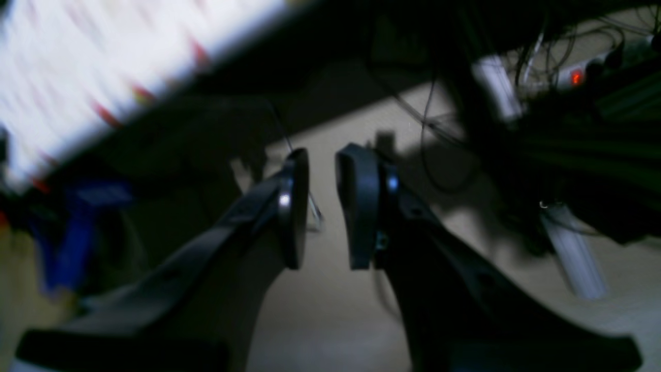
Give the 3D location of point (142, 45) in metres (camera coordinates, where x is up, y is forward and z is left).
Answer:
(0.076, 0.148, 0.103)

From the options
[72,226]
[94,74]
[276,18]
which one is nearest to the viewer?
[276,18]

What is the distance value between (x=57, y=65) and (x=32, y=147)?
0.070 meters

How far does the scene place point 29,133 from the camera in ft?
0.672

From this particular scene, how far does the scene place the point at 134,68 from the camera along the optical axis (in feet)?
0.504

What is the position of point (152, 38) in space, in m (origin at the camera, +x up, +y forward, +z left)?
(0.078, 0.144, 0.095)

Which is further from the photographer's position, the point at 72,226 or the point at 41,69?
the point at 72,226

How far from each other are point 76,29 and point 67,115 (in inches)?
2.15

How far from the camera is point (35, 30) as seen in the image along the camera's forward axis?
18.4 cm

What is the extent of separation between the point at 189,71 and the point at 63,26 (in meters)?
0.111

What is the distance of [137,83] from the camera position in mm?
154

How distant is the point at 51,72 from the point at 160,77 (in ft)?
0.356

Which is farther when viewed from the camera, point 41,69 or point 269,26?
point 41,69

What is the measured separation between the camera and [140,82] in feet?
0.504

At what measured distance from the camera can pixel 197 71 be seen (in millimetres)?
142

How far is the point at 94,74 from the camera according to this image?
16.8 centimetres

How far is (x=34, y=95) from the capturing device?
19.7 centimetres

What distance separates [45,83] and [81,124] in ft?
0.166

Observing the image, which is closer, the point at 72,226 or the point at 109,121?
the point at 109,121

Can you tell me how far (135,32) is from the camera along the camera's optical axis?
0.487ft

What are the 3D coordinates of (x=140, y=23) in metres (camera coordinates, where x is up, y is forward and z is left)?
(0.087, 0.145, 0.102)

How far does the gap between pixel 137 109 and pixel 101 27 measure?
0.163ft

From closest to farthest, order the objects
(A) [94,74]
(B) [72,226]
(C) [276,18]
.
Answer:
(C) [276,18] < (A) [94,74] < (B) [72,226]
